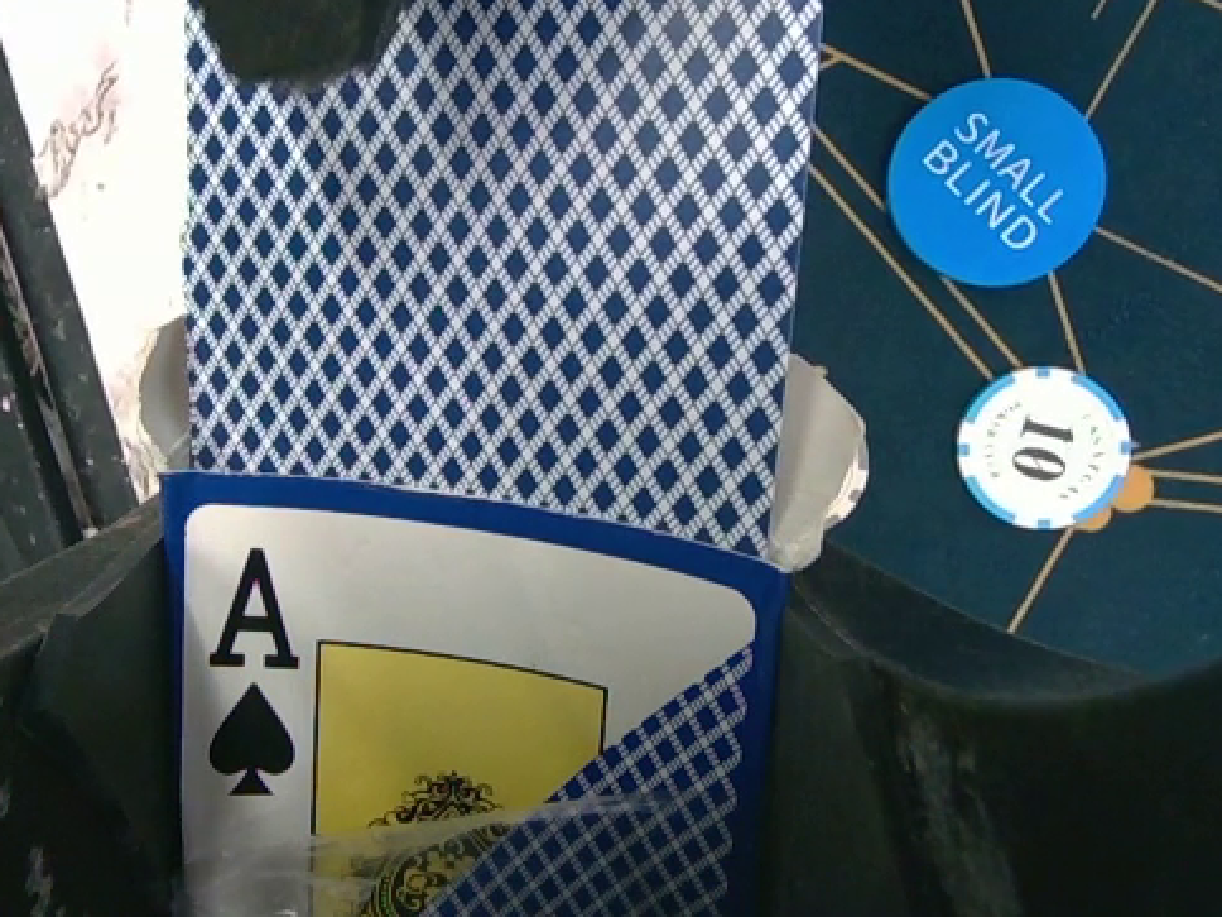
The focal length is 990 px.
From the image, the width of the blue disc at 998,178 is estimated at 4.9cm.
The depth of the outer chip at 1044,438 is 24.1cm.
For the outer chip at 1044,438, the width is 4.0cm.
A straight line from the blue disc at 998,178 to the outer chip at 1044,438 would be 6.5cm long.
